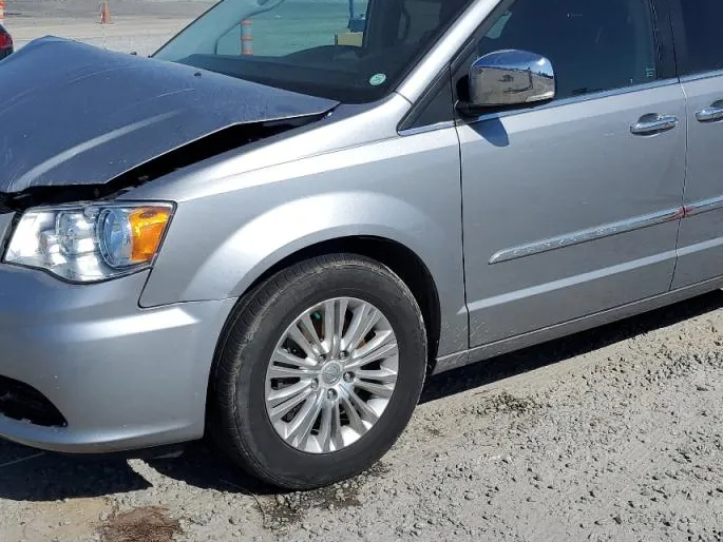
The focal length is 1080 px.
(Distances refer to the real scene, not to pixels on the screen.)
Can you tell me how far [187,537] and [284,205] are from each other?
106cm

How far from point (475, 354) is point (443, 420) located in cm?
33

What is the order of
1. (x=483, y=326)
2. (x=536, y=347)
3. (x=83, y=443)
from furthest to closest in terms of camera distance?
1. (x=536, y=347)
2. (x=483, y=326)
3. (x=83, y=443)

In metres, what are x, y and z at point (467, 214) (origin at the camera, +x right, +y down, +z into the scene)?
(0.37, -0.20, 3.73)

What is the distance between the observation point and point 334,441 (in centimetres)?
360

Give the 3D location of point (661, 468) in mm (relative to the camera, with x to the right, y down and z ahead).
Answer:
(1045, 687, 3772)

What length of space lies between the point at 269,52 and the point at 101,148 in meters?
1.23

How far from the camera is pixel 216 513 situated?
351 centimetres

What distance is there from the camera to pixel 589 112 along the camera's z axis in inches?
158

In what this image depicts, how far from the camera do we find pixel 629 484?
366cm

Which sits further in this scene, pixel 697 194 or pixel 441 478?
pixel 697 194

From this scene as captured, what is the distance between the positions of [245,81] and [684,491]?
2088 millimetres

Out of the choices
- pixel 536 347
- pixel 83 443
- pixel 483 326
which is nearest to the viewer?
pixel 83 443

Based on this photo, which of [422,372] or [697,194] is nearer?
[422,372]

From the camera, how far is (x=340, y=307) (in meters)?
3.49

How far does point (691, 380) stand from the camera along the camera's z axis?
4518mm

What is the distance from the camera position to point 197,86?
3.67 m

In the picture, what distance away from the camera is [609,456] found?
3860mm

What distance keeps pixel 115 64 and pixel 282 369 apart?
1.42m

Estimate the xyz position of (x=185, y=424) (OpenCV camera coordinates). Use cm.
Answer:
(-54, 47, 334)

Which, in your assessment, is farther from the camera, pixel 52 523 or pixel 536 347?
pixel 536 347

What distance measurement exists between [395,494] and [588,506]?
0.63 m

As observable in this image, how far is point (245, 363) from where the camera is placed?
10.9ft
